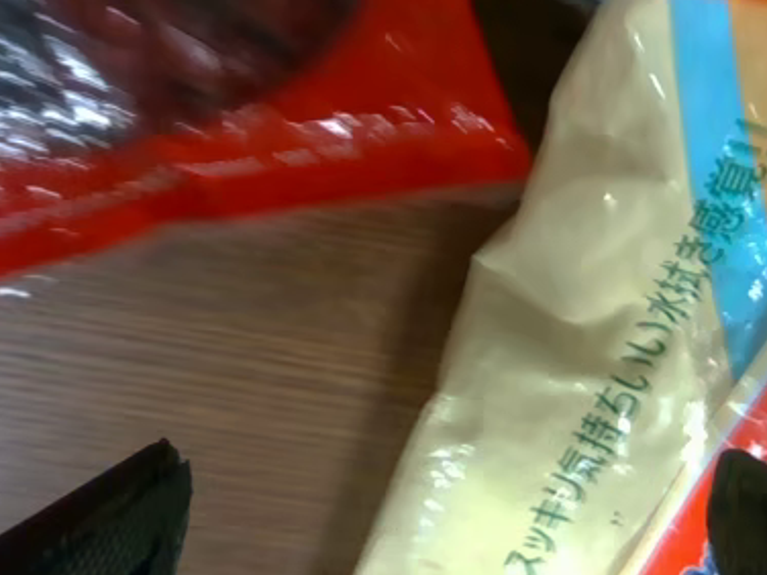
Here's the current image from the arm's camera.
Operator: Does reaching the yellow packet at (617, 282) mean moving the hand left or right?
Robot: Right
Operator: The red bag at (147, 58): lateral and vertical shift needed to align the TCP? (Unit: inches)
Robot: 1.8 in to the left, 2.1 in up
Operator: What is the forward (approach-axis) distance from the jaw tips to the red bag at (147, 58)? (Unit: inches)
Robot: 1.3 in
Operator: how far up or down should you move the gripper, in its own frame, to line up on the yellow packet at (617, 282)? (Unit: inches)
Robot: 0.9 in up
